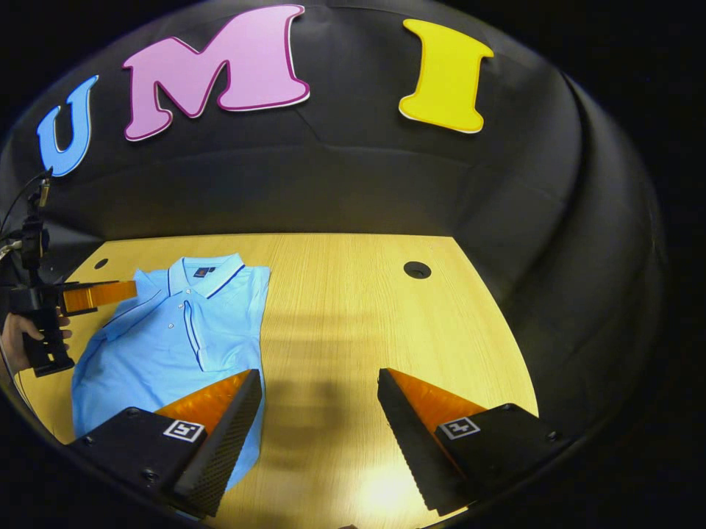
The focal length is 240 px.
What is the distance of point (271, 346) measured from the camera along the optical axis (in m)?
0.297

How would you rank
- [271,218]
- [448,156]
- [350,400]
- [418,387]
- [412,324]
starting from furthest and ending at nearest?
[271,218] > [448,156] > [412,324] > [350,400] > [418,387]

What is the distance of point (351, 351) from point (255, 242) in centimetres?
37.0

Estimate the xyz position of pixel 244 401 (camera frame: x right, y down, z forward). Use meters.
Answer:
(-0.052, 0.080, 0.092)

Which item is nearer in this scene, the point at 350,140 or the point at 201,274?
the point at 350,140

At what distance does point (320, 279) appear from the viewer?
1.394 feet

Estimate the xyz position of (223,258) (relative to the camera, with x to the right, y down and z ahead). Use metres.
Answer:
(-0.271, -0.017, 0.446)

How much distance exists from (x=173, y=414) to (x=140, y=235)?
0.715 m

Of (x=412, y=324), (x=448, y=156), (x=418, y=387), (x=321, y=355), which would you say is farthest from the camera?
(x=448, y=156)

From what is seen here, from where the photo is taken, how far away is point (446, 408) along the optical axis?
8.7cm

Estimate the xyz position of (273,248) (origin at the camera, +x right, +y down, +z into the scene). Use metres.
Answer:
(-0.175, -0.041, 0.502)

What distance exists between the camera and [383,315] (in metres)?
0.362

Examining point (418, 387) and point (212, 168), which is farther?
point (212, 168)

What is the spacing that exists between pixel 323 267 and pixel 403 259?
16.9 centimetres

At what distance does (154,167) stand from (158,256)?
26.9 cm

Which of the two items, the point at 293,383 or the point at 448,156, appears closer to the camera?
the point at 293,383

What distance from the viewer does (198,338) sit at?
28.0cm

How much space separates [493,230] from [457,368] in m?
0.389

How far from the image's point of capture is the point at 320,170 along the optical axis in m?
0.407

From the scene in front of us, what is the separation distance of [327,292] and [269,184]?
265 mm

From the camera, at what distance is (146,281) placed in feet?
1.179

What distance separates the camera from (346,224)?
0.535m

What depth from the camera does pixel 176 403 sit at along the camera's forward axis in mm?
70
